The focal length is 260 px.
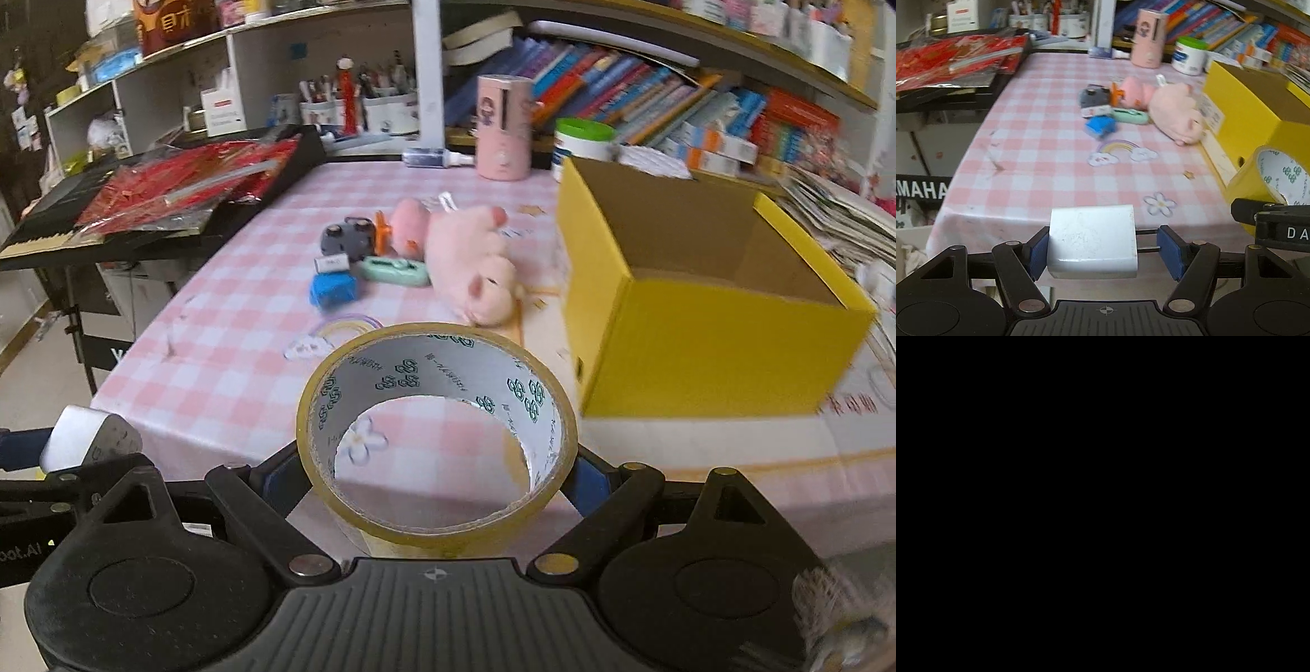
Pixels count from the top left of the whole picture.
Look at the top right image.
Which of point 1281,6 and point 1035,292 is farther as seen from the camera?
point 1281,6

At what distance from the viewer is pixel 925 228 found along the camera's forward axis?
867mm

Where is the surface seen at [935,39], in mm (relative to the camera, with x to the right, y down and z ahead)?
(-502, -383, 572)

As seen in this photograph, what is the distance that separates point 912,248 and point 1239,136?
1.269m

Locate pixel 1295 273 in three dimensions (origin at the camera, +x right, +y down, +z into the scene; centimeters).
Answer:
(6.5, 3.6, 6.3)

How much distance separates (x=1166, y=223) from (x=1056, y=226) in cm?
18.9

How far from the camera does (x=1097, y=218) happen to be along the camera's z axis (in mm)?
142

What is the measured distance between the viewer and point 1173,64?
70.6 centimetres

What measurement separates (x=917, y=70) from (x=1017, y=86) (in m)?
0.265

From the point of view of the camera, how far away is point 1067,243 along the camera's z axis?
13.2 centimetres

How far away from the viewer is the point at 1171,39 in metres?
0.781

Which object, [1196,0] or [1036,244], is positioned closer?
[1036,244]

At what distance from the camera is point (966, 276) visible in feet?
0.224

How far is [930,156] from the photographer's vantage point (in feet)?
3.440

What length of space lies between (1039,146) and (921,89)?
305 millimetres

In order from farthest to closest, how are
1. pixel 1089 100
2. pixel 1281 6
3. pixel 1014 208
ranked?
pixel 1281 6, pixel 1089 100, pixel 1014 208

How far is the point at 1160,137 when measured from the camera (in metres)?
0.427

